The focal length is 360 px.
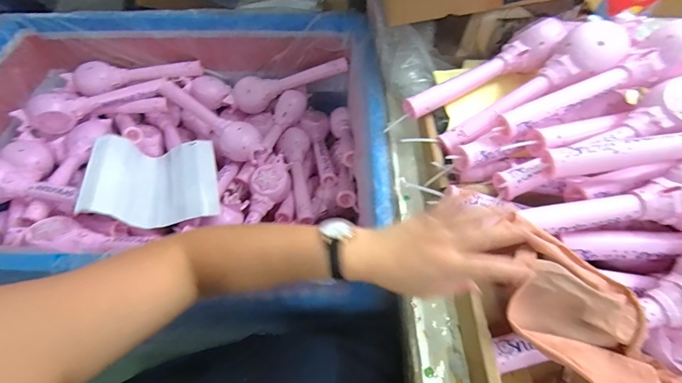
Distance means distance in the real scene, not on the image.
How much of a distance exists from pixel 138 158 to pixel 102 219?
0.139 m

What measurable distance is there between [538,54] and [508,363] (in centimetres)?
45.8

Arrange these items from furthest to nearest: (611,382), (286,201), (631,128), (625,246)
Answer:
(286,201) > (631,128) > (625,246) > (611,382)

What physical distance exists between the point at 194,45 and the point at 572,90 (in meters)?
0.776

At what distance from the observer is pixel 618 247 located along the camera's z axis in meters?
0.398

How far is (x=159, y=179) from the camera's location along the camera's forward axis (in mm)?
731

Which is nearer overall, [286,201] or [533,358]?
[533,358]

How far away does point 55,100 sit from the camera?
75.8 cm

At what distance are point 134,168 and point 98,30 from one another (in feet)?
1.187

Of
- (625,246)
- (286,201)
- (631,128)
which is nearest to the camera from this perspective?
(625,246)

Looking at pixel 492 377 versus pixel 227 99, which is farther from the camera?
pixel 227 99

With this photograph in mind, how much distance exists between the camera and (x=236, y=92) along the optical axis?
0.871 m

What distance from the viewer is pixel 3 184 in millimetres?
636

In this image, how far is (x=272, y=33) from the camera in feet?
2.665

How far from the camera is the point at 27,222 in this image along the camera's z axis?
0.628 meters

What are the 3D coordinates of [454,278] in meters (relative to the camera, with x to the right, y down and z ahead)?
(0.106, 0.081, 0.333)

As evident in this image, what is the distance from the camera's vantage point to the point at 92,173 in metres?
0.661

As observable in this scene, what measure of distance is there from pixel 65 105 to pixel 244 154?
394 millimetres

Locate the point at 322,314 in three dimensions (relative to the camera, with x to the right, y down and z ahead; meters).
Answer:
(-0.032, 0.211, 0.613)

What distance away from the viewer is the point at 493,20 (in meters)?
0.595

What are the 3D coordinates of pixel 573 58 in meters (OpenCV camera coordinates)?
(0.326, -0.186, 0.499)

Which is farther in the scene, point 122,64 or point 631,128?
point 122,64

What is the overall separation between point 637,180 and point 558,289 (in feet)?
0.593
